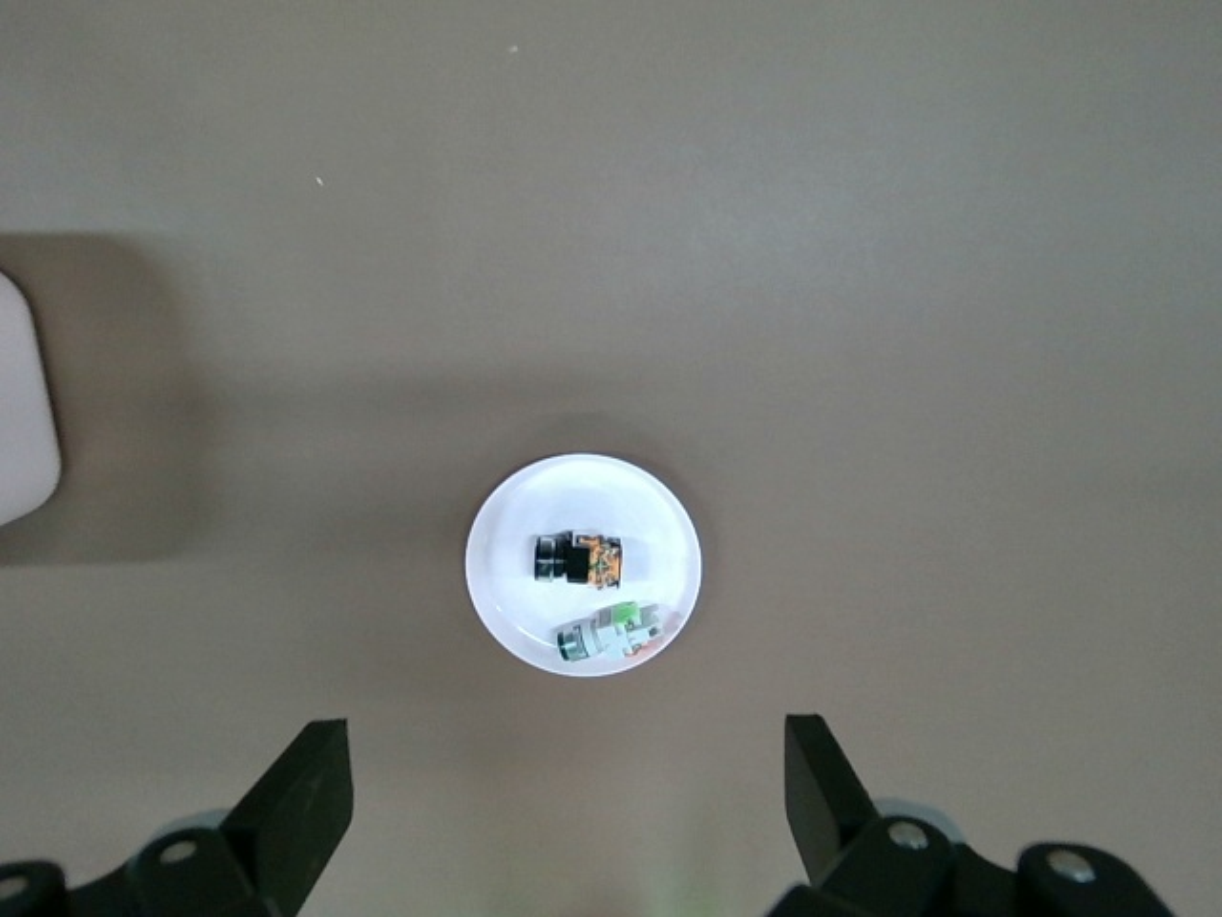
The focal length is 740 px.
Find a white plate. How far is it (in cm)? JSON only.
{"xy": [600, 495], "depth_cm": 57.9}
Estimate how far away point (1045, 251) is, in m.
0.538
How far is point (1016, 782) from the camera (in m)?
0.638
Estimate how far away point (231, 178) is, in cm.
53.6
